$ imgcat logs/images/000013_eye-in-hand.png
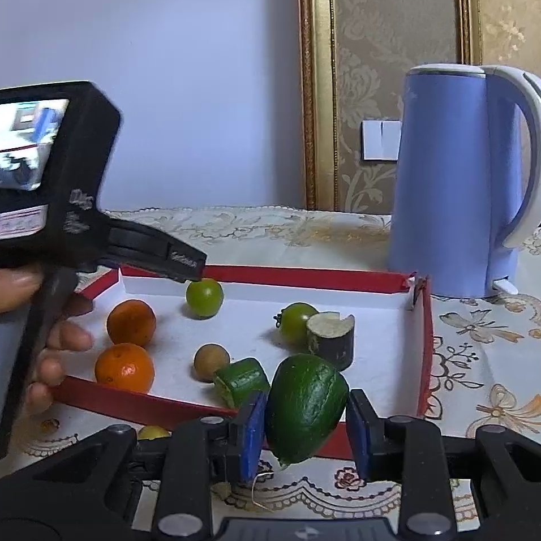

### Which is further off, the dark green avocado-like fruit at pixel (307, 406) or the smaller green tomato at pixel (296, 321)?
The smaller green tomato

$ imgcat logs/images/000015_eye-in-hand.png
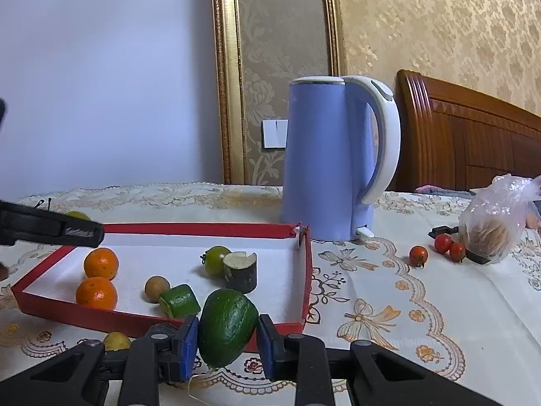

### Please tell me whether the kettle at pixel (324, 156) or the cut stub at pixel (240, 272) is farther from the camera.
The kettle

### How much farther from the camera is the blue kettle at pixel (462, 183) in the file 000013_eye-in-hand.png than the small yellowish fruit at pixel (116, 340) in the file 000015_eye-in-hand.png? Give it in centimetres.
14.9 cm

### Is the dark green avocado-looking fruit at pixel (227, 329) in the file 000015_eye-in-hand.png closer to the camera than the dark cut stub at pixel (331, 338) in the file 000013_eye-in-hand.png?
Yes

